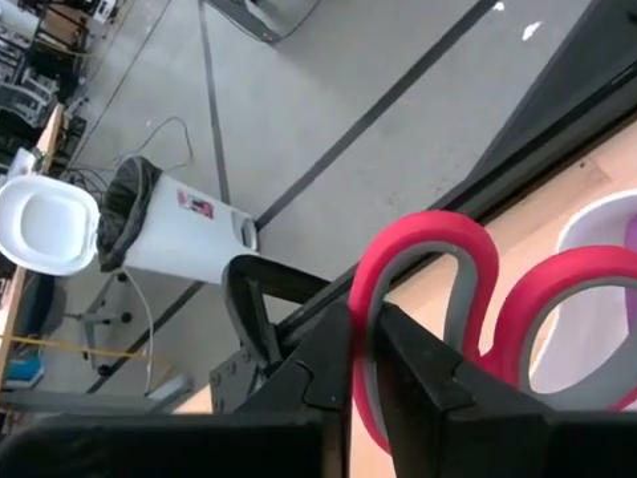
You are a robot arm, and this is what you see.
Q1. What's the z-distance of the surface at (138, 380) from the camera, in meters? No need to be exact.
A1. 2.32 meters.

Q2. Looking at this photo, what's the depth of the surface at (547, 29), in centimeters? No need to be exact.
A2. 120 centimeters.

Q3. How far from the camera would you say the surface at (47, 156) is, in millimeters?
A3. 2156 millimeters.

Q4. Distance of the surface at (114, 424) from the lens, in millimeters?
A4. 34 millimeters.

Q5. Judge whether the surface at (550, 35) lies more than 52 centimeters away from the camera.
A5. Yes.

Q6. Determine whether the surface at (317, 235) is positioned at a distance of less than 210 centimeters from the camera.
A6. Yes.

